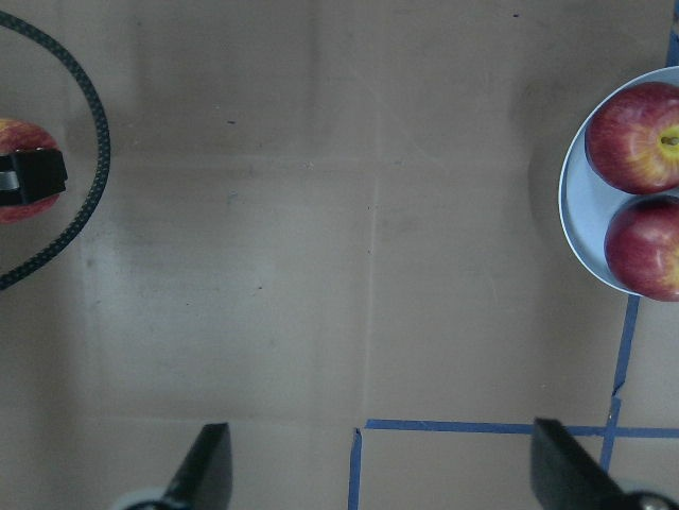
Query: From this vantage point, how far off is point 481,447 (mm)? Tell me briefly.
Result: 462 millimetres.
Query: Quick one: depth of point 18,266 (mm)? Answer in a sentence.
Result: I'd say 427 millimetres.
Query: Who is nearer to the camera, point 57,152 or point 120,285? Answer in a sentence.
Result: Point 57,152 sits closer.
Query: For this image, is the camera closer to point 247,396 or not, when compared with point 420,46?
Result: No
Query: In this picture, how far from the camera is point 255,218 (mm)? Answer in a sentence.
Result: I'd say 420 millimetres.
